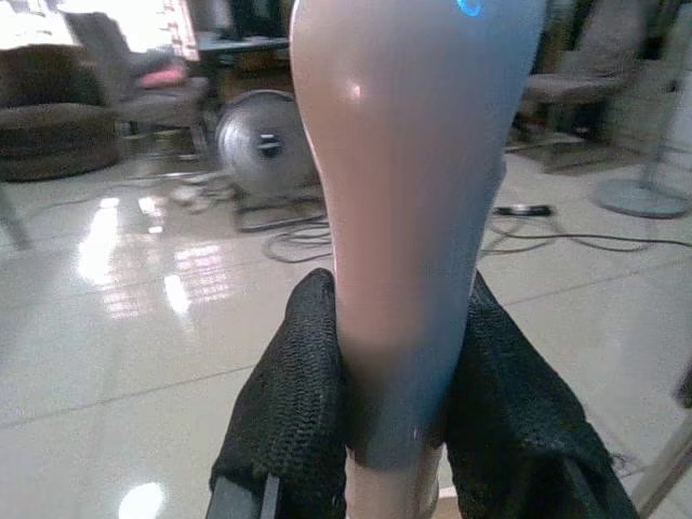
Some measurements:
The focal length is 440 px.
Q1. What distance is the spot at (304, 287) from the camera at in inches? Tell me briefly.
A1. I'd say 3.2 inches.

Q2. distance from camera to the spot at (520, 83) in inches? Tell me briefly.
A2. The spot at (520, 83) sits about 2.8 inches away.

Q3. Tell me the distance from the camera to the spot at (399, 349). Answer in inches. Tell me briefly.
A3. Looks like 2.5 inches.

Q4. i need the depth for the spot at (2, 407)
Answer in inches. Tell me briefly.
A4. The camera is 40.1 inches from the spot at (2, 407).

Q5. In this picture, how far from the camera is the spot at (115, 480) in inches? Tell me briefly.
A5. Roughly 33.9 inches from the viewpoint.

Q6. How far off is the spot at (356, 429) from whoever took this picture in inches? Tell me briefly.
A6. About 3.0 inches.

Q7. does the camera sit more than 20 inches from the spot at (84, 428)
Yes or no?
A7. yes

